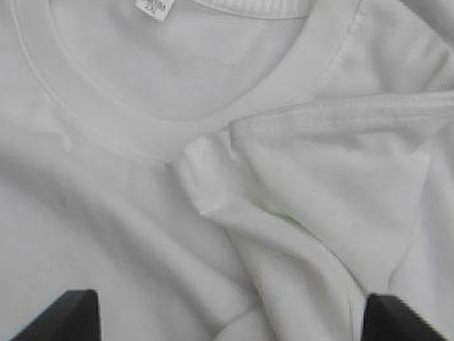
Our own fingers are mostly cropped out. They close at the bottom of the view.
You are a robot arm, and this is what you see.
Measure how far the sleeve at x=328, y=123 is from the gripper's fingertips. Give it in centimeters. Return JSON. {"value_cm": 16.9}
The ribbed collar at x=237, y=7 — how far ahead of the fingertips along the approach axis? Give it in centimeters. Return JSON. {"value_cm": 21.6}
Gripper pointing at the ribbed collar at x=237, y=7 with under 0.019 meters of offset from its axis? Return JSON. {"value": false}
